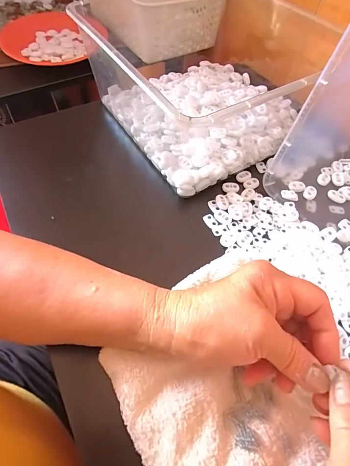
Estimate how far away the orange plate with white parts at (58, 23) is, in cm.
58.0
